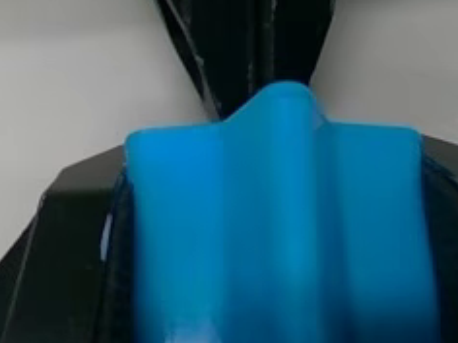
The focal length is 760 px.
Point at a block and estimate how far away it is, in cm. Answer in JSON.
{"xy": [278, 258], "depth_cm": 7.1}
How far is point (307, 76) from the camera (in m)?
0.093
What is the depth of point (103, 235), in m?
0.071
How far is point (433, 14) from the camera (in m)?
0.113
